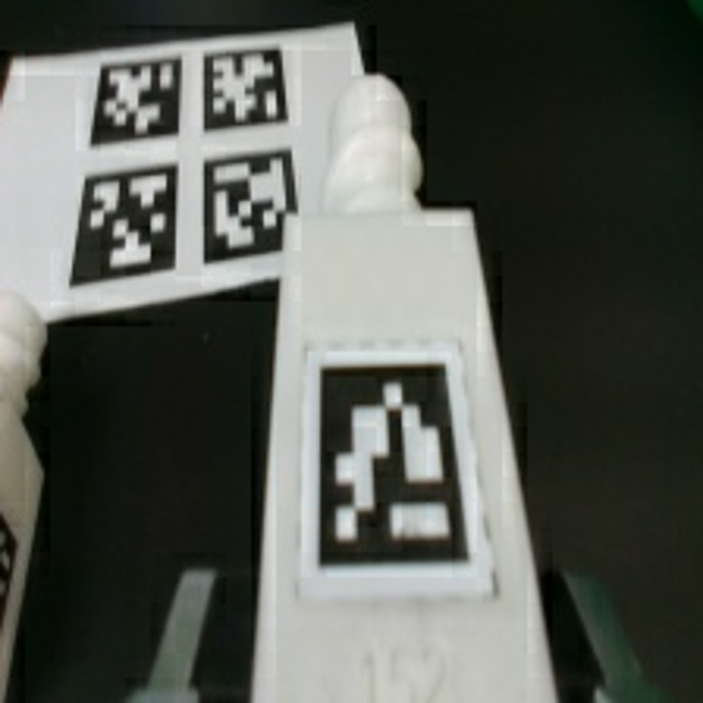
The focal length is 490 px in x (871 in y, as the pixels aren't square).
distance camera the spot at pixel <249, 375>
approximately 21.6 centimeters
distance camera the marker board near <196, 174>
approximately 26.6 centimeters
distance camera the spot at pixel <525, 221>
approximately 26.3 centimeters
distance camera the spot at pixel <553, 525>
approximately 19.4 centimeters
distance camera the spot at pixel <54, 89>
approximately 28.9 centimeters
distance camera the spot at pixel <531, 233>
approximately 25.9 centimeters
